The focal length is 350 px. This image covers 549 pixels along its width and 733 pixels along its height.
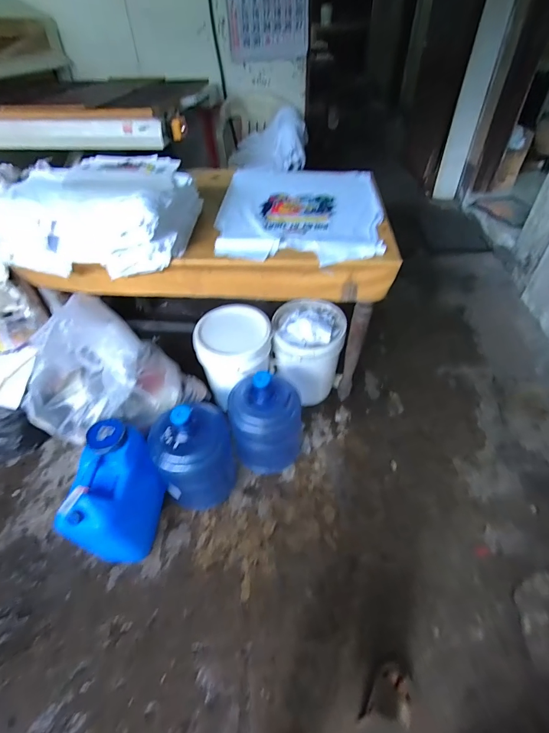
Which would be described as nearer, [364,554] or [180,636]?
[180,636]

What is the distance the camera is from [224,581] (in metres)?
1.163

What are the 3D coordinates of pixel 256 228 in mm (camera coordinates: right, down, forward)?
(-59, -453, 1154)

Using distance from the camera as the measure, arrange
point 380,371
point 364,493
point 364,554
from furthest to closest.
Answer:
point 380,371 → point 364,493 → point 364,554

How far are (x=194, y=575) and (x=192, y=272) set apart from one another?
39.25 inches

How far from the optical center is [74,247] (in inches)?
40.28

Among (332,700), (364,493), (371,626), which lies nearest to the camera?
(332,700)

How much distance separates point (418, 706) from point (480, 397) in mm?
1200

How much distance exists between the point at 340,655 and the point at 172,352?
5.452 feet

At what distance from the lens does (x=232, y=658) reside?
1.044 meters

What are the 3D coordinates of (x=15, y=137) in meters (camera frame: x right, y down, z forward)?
(-1.223, -1.080, 1.659)

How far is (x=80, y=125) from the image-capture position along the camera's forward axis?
1578 mm

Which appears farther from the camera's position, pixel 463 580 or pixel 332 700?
pixel 463 580

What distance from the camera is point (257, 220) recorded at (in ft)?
3.920

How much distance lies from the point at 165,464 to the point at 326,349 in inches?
28.55

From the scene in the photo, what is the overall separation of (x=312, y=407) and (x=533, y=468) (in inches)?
36.06

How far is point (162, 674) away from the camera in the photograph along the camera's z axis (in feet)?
3.337

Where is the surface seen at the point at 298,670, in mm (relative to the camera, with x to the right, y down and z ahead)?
(70, 884, 1023)

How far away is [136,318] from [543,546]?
7.002 feet

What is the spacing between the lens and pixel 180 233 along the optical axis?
41.77 inches

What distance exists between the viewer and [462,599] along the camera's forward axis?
3.670 feet

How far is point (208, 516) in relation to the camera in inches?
51.33
